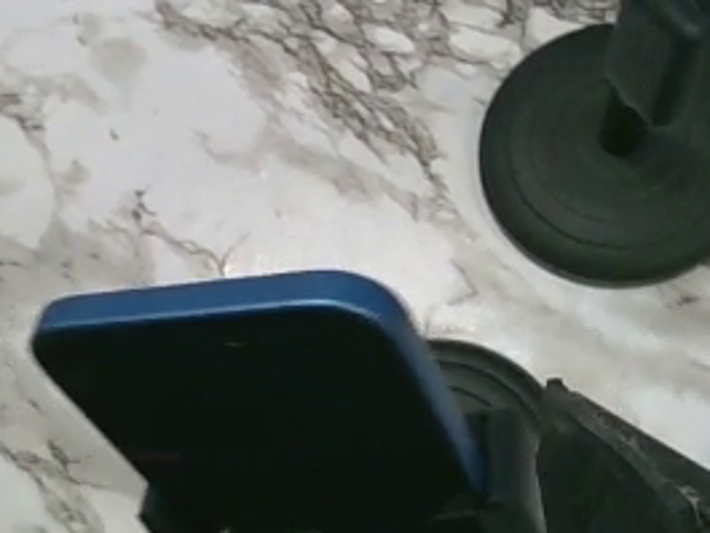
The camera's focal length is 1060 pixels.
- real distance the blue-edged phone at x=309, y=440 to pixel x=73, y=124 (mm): 341
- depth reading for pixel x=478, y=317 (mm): 442
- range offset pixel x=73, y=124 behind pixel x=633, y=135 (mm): 82
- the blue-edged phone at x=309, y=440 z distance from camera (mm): 195
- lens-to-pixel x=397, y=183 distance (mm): 462
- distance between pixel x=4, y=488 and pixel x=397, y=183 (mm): 220
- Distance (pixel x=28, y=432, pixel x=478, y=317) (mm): 205
